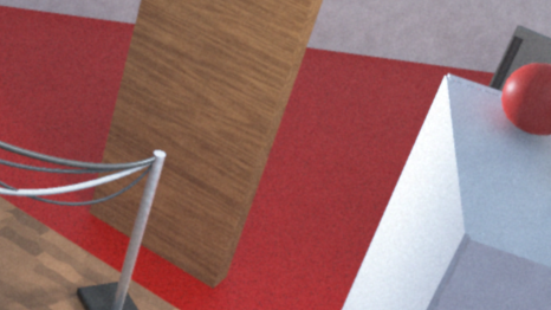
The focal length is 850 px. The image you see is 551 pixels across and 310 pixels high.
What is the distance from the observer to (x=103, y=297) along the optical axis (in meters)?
1.217

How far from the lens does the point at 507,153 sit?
69.4 cm

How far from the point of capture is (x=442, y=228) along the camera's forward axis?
62.0cm

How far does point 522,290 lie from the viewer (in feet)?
1.854

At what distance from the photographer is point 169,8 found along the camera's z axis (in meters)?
2.205

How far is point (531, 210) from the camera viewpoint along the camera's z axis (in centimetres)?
61.8

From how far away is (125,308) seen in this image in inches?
47.74

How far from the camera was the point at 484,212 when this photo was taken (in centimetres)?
59.3

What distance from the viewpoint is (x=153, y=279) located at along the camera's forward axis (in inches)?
94.20
